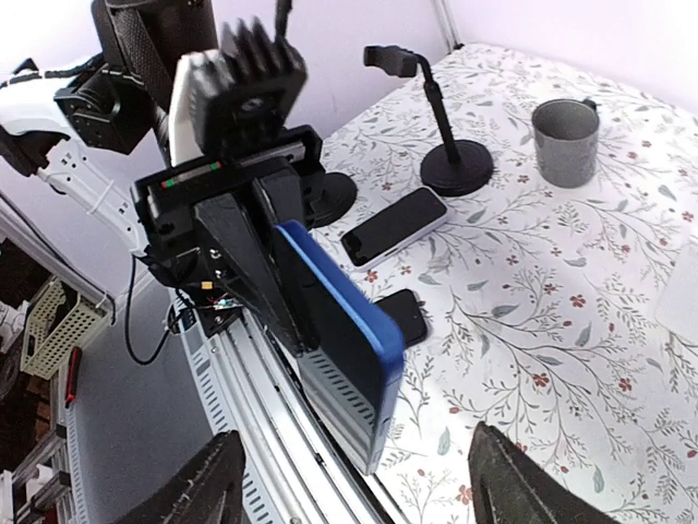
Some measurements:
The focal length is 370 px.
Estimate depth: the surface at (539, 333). Roughly 13.6 inches.
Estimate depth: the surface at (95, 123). Roughly 7.9 inches.
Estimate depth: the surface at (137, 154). Roughly 24.1 inches.
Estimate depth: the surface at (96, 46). Roughly 18.2 inches.
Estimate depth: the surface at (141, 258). Roughly 18.6 inches.
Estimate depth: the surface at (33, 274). Roughly 38.0 inches.
